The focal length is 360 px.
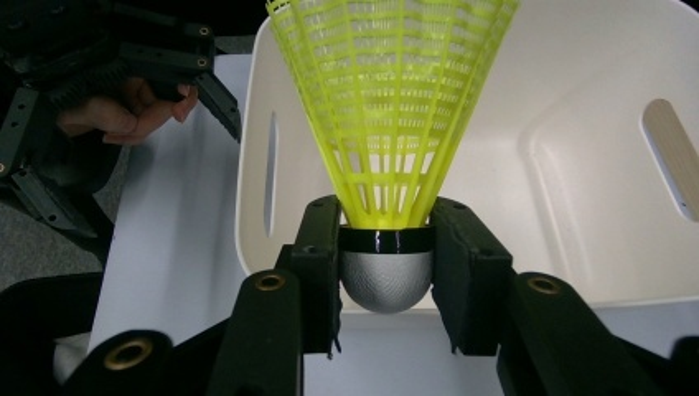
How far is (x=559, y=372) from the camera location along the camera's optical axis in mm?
48

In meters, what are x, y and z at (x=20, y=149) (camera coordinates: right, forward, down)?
(-0.161, 0.175, -0.024)

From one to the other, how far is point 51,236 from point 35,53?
1.117 metres

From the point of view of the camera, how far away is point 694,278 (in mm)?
205

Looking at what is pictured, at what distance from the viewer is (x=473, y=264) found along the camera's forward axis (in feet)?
0.233

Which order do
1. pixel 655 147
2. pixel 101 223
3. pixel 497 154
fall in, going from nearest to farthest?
pixel 655 147 < pixel 497 154 < pixel 101 223

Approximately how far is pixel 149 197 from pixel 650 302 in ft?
1.150

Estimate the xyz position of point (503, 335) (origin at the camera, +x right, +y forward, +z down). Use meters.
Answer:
(0.031, 0.072, 0.028)

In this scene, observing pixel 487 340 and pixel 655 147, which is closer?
pixel 487 340

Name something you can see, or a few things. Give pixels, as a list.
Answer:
- yellow shuttlecock (388, 124)

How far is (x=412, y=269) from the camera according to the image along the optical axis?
88 mm

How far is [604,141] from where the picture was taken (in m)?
0.275

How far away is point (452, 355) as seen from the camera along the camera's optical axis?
268 millimetres

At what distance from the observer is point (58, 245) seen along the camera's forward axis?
1.025 meters

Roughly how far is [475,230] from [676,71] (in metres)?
0.238

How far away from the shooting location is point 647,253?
23.9 cm

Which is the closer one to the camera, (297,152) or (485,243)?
(485,243)

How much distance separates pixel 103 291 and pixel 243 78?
235mm
